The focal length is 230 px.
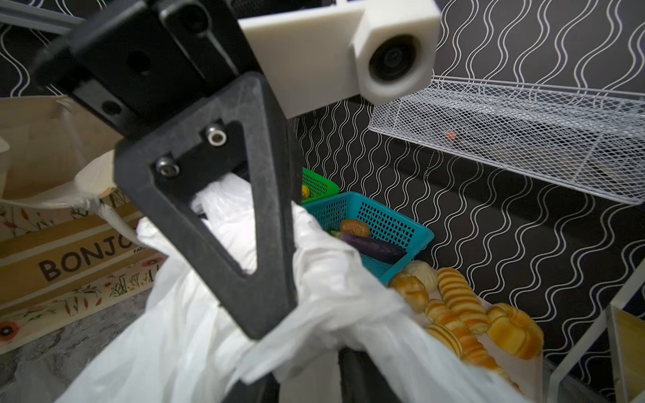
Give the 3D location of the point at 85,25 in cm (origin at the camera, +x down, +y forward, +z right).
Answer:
(-5.1, 7.2, -7.2)

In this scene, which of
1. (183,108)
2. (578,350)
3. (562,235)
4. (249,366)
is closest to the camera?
(249,366)

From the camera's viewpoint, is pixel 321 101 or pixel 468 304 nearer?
pixel 321 101

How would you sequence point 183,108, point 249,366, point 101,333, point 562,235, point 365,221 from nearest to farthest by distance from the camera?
point 249,366
point 183,108
point 101,333
point 562,235
point 365,221

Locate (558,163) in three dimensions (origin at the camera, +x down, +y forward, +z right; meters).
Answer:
(-0.041, 0.306, 0.338)

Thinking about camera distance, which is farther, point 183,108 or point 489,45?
point 489,45

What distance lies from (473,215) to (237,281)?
587 millimetres

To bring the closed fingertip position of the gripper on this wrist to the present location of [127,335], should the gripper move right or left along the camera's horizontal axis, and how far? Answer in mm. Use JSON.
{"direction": "left", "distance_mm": 66}

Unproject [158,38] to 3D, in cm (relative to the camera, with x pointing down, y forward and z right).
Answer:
(-4.7, 7.2, -4.9)

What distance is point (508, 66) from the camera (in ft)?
1.424

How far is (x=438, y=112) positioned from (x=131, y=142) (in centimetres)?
45.4

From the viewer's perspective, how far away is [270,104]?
84 mm

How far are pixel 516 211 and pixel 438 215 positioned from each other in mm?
144

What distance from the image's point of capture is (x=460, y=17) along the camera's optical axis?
1.559ft

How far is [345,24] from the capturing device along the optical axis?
90 millimetres

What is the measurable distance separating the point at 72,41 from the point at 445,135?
1.498 feet

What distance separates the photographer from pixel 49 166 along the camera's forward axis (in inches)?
11.86

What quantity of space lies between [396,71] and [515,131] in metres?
0.349

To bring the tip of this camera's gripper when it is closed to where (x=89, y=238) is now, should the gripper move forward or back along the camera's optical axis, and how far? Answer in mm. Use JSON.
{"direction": "forward", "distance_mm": 219}

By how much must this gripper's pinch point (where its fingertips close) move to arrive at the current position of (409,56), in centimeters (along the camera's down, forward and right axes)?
(-10.8, 0.6, 4.5)

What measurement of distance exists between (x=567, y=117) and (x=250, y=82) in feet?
1.691

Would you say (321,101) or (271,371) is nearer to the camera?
(271,371)

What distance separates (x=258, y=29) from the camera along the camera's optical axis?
83 mm

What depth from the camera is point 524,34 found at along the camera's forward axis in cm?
41.3

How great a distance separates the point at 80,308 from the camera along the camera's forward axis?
357 millimetres

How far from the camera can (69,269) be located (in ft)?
0.995

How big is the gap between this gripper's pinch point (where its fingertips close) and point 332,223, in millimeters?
572
